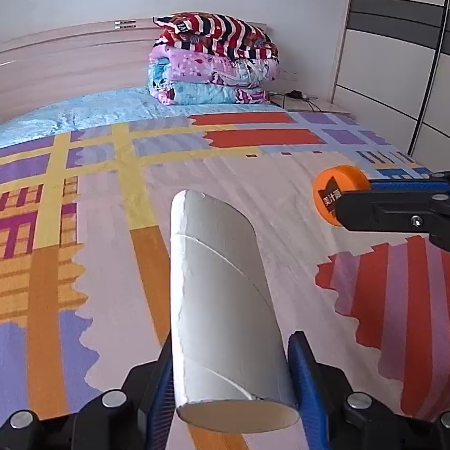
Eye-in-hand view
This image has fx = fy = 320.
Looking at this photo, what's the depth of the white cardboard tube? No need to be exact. 103 mm.
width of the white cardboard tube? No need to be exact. 36 mm.
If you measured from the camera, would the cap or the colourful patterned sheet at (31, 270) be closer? The cap.
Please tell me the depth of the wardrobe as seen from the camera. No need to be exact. 1244 mm.
